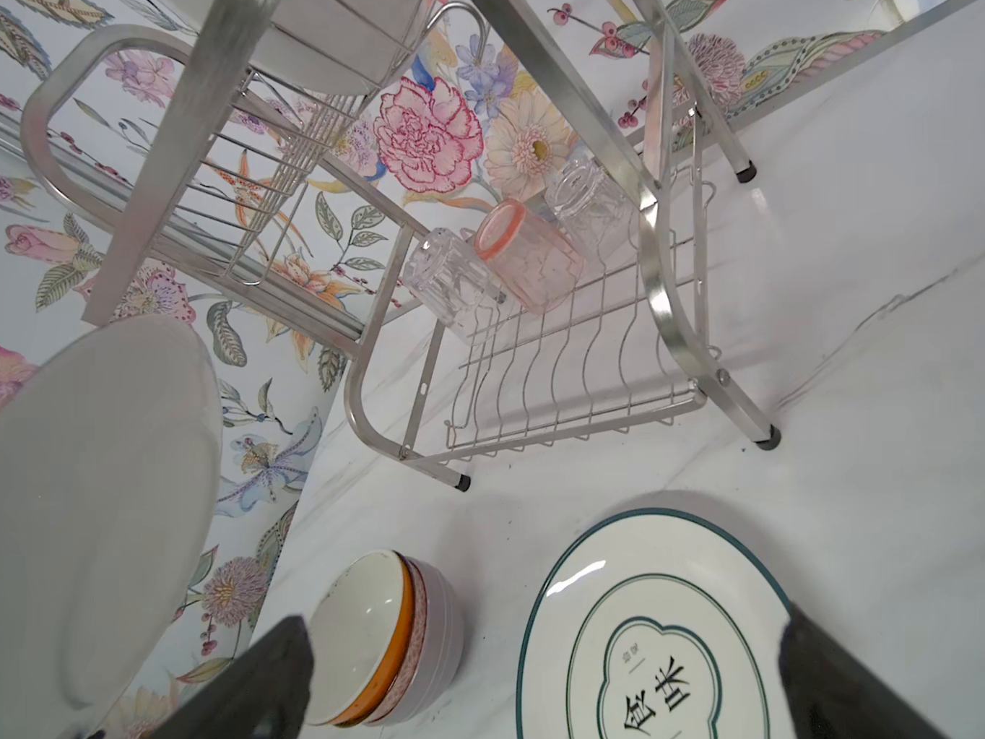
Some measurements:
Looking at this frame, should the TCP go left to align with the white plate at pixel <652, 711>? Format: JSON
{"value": false}
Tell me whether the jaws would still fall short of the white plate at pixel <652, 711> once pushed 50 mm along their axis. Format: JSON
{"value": true}
